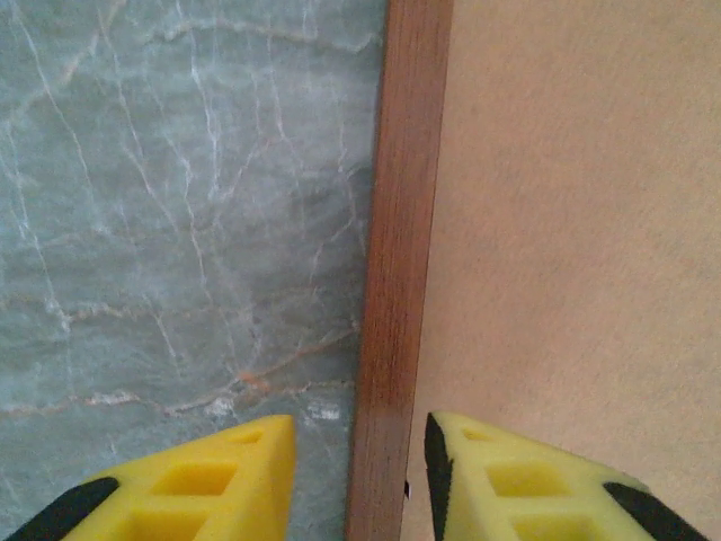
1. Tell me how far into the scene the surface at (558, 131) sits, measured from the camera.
The camera is separated from the surface at (558, 131) by 12.2 cm.
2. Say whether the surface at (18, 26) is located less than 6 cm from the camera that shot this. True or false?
False.
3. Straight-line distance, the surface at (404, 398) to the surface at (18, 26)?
From the surface at (404, 398) to the surface at (18, 26) it is 14.1 cm.
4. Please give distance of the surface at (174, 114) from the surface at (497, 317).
The direct distance between the surface at (174, 114) and the surface at (497, 317) works out to 10.7 cm.
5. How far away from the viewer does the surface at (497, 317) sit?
In camera coordinates, the surface at (497, 317) has a depth of 13.0 cm.
